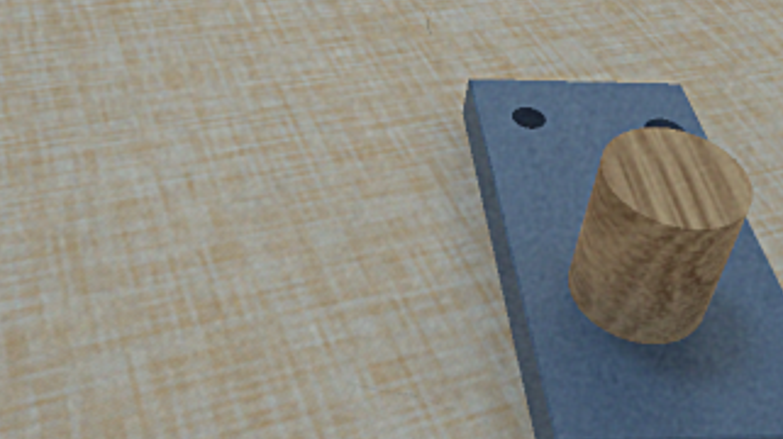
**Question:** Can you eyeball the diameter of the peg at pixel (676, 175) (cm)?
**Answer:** 2.8 centimeters

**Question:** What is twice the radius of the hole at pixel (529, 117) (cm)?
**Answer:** 0.8 centimeters

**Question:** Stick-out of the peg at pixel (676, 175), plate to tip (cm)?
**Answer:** 3.0 centimeters

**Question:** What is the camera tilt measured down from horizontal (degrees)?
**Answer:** 44°

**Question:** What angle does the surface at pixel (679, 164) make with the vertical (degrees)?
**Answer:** 90°

